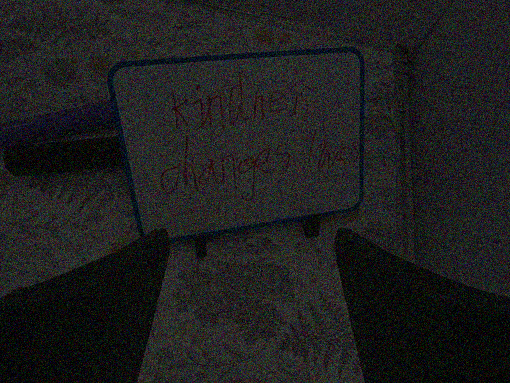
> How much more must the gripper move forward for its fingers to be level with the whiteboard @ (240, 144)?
0.208m
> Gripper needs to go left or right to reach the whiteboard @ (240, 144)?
left
